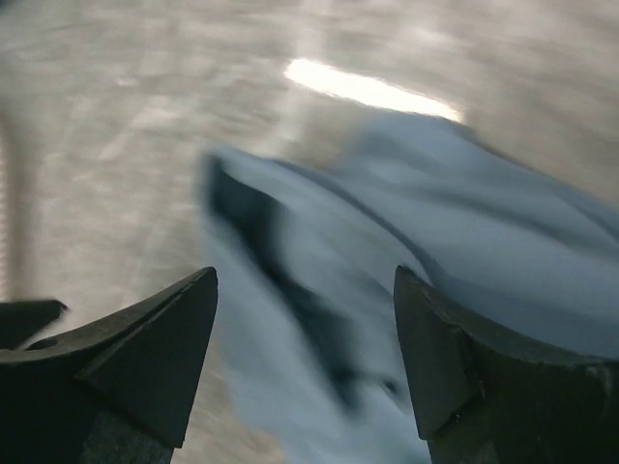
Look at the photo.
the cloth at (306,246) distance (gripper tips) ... 6.9cm
